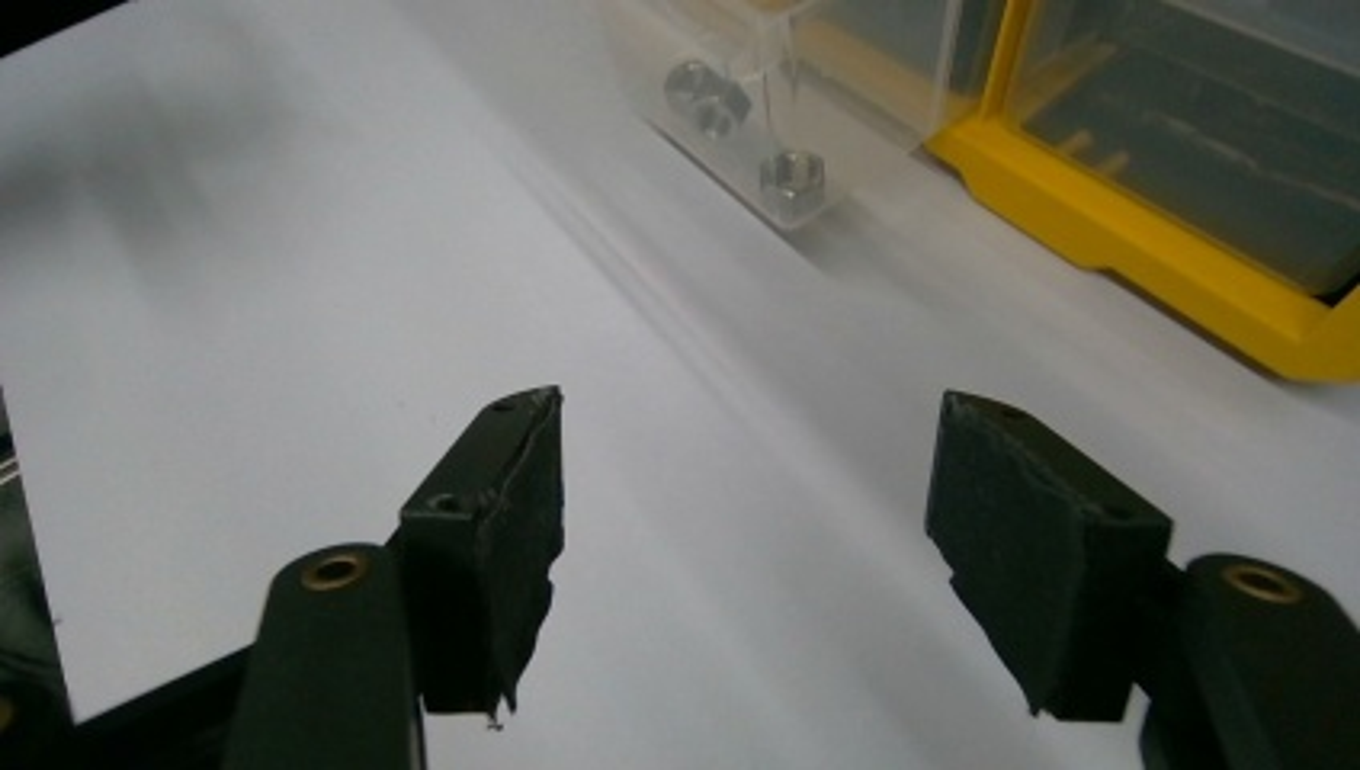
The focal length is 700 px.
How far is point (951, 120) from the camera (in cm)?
25.2
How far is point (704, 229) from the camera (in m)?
0.276
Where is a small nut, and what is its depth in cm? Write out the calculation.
Position in the image: (797, 168)
Opposite edges: (792, 152), (792, 219)
Apparent size = 219 − 152 = 67 px
Real size ≈ 2.2 cm
Depth = focal length × real size ÷ apparent size = 700 × 2.2 ÷ 67 = 23.0 cm
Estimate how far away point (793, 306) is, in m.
0.250
